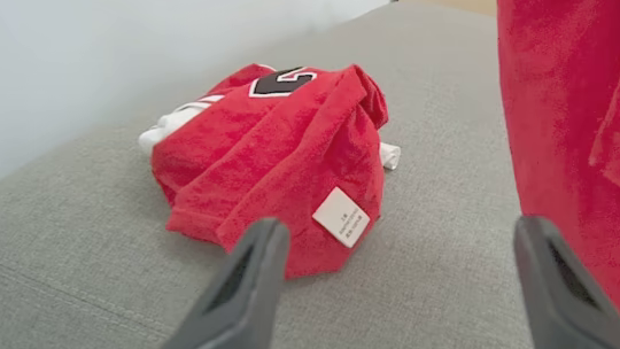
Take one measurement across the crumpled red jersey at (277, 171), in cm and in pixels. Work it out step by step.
Physical span ~ 15.4 cm
Edges: (151, 170), (383, 172)
Span in the image = sqrt((383 - 151)**2 + (172 - 170)**2) = 232 px
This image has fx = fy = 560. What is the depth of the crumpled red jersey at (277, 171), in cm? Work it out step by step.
Depth = focal length * physical span / span in the image = 560 * 15.4 / 232 = 37.2 cm
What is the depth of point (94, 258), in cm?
35.7
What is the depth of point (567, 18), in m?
0.221
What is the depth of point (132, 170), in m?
0.421
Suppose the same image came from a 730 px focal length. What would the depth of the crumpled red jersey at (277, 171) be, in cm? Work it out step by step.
Depth = focal length * physical span / span in the image = 730 * 15.4 / 232 = 48.5 cm
